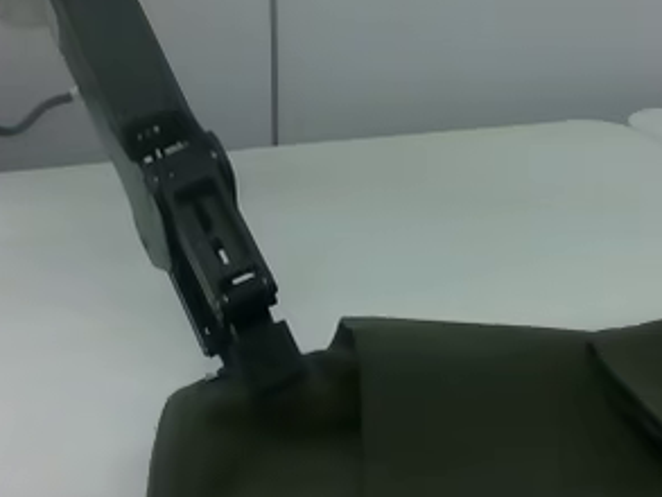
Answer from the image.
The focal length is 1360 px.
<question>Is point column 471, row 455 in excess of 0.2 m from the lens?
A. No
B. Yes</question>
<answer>B</answer>
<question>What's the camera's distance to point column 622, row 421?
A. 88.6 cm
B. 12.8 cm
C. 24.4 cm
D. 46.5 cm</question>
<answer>D</answer>
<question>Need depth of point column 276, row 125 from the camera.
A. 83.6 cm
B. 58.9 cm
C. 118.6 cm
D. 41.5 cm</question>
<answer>A</answer>
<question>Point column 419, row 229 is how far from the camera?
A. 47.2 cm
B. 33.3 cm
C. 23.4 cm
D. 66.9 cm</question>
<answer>D</answer>
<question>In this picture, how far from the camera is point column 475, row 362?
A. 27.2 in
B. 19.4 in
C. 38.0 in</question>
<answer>B</answer>
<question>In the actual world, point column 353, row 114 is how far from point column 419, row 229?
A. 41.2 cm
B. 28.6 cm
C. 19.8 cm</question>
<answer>C</answer>
